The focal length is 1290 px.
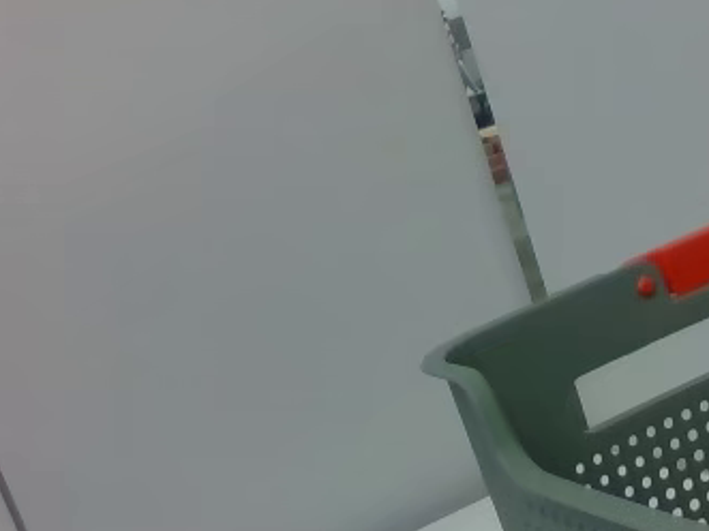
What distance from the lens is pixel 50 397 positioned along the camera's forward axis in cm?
88.3

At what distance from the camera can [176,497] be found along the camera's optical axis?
907 millimetres

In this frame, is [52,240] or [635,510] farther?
[52,240]

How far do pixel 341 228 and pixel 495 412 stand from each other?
48.0 centimetres

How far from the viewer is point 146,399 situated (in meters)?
0.899

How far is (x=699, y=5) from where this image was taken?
71.7 cm

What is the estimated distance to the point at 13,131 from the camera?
87.2 cm

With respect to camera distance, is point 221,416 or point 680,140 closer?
point 680,140

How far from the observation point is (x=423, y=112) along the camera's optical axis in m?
0.945

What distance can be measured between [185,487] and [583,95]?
381mm

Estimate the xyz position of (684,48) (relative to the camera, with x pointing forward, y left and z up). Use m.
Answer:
(0.741, -0.189, 0.125)

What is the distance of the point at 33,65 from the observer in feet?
2.865

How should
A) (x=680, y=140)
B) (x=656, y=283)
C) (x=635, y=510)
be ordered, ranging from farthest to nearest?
(x=680, y=140)
(x=656, y=283)
(x=635, y=510)

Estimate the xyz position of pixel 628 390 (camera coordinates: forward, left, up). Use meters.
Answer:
(0.925, -0.199, -0.091)

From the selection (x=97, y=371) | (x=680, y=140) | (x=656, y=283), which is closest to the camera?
(x=656, y=283)

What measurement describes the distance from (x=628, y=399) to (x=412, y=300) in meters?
0.175

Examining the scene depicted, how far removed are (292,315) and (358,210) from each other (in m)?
0.089

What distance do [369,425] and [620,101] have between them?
30.0 cm

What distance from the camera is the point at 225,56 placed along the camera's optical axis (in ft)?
2.967

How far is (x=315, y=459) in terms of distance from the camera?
0.933 meters

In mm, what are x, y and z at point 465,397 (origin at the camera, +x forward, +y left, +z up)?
(477, -41, -49)

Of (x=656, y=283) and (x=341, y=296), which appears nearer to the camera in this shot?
(x=656, y=283)

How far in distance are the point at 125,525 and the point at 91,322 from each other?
0.463ft
